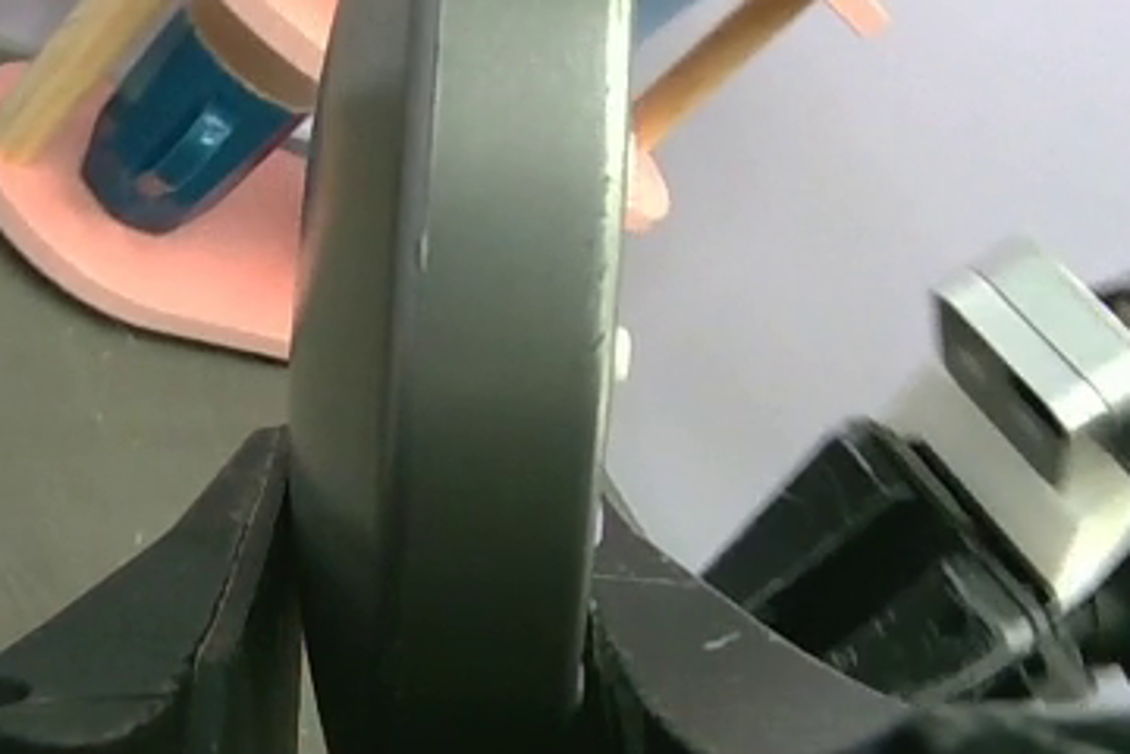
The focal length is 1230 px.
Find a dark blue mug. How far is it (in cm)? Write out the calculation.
Location: (199, 111)
Endpoints: (125, 74), (244, 176)
Size in the image = sqrt((244 - 125)^2 + (176 - 74)^2) = 157 px
Real size: about 7.6 cm
Distance = focal length * real size / size in the image = 1230 * 7.6 / 157 = 59.5 cm
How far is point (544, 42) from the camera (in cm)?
8.0
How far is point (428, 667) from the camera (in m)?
0.081
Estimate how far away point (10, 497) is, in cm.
50.3
